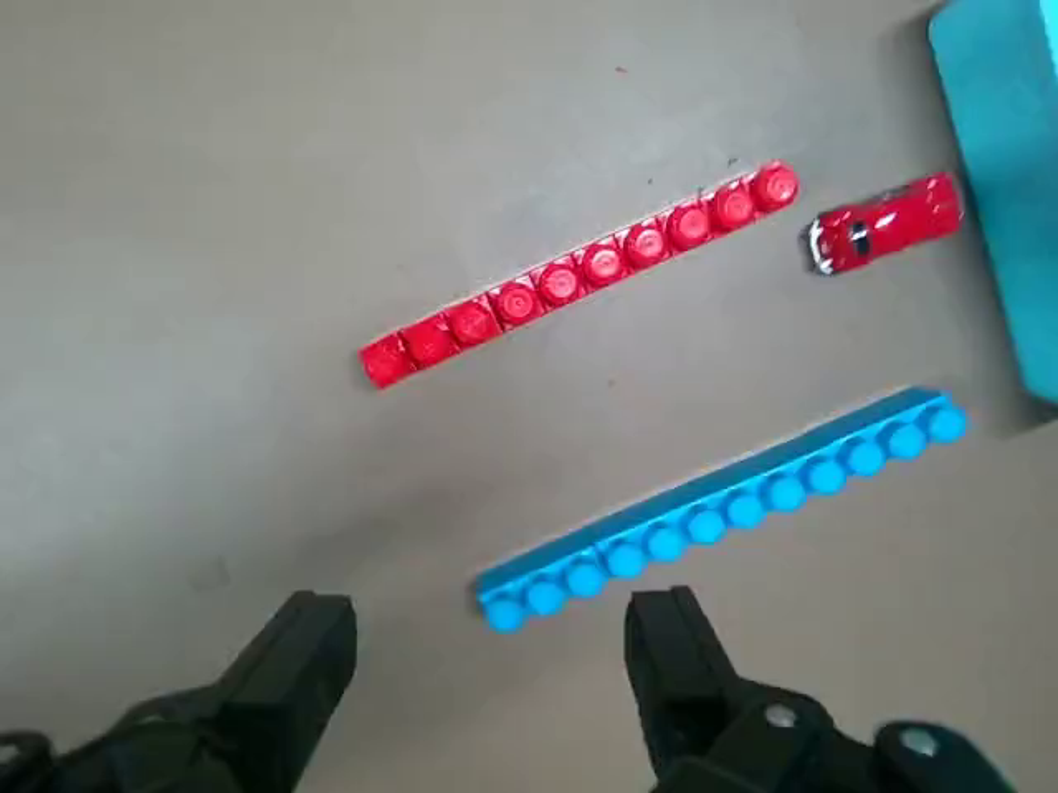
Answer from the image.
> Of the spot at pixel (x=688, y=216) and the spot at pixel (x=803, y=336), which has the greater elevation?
the spot at pixel (x=688, y=216)
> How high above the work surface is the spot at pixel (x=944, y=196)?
~3.3 cm
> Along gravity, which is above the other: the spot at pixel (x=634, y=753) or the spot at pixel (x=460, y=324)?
the spot at pixel (x=460, y=324)
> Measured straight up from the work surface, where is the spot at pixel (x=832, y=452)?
~3.7 cm
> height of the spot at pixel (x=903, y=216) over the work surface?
~3.3 cm
